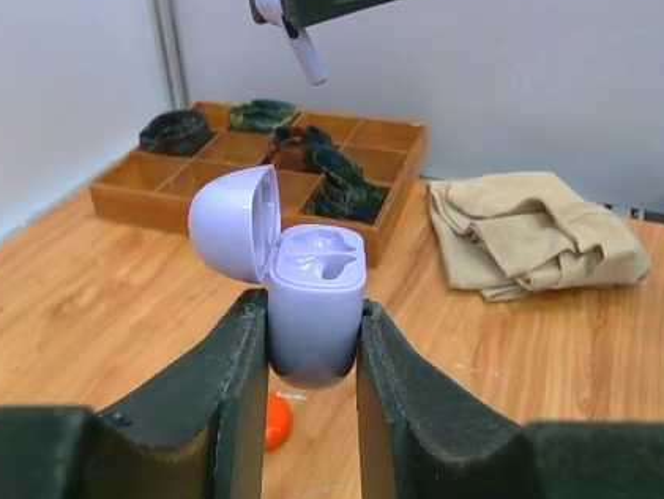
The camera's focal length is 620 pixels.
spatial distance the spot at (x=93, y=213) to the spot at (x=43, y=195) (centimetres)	10
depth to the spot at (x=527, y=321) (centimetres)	57
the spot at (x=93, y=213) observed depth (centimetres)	75
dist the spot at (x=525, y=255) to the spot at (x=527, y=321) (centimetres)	6
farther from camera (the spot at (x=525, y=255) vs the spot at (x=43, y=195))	spot at (x=43, y=195)
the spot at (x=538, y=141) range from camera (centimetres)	80
